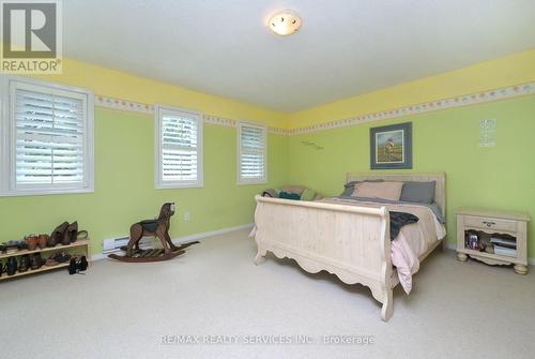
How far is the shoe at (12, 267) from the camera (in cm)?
225.6
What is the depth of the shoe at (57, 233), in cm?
247.7
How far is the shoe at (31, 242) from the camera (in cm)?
232.2
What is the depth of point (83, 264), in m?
2.529
